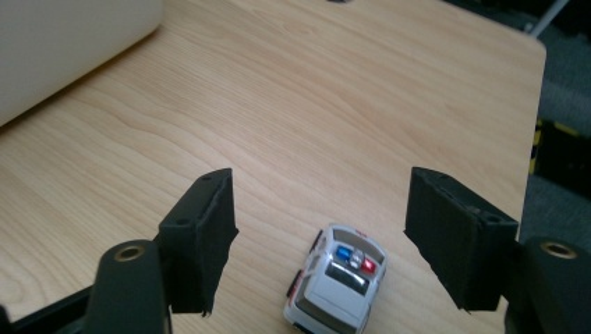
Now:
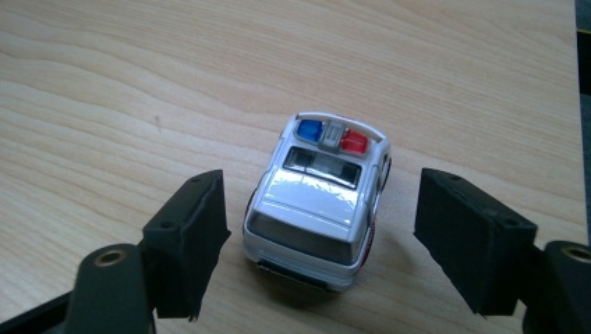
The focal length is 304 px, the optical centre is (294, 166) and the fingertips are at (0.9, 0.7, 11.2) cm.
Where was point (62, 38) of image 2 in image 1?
[163, 116]
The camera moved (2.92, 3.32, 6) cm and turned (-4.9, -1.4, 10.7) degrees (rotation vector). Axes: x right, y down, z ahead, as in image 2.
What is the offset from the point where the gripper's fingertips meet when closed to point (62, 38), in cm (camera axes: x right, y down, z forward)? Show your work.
In image 1: (163, 116)
Lens distortion: small
With the camera's turn undone = (163, 116) rotated by (4.9, 1.4, -10.7) degrees = (160, 115)
Parallax in x = 160 - 62 = 98 px
Pixels from centre = 160 - 294 = -134 px
Depth = (focal length · move right - pixels from centre · move ahead) / parallax = (304 · 2.92 - (-134) · 6) / 98 = (887.68 - (-804)) / 98 = 1691.68 / 98 = 17.3 cm
Right of the camera ≈ -13.4 cm
Down from the camera ≈ -7.4 cm
Offset = (right, down, depth) - fingertips = (-13.4, -7.4, 17.3) - (0.9, 0.7, 11.2) = (-14.3, -8.1, 6.1) cm
Between the fingers? no
